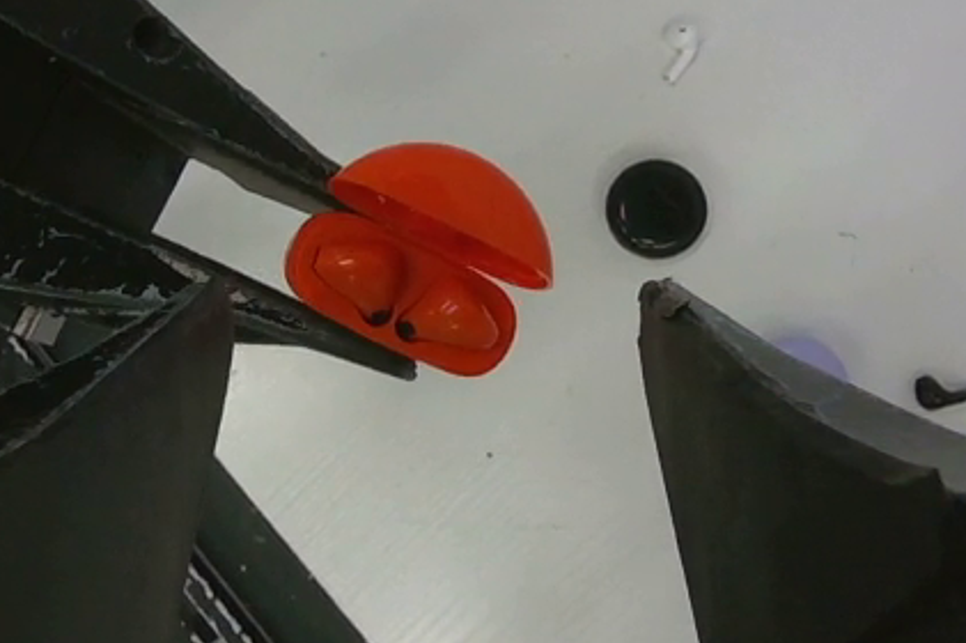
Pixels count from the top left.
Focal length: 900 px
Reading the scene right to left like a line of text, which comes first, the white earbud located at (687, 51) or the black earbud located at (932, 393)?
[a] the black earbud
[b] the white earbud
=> a
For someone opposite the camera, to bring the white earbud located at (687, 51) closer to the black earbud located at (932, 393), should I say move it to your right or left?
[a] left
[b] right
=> a
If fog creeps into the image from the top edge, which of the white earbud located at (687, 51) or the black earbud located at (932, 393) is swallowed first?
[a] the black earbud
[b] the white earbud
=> b
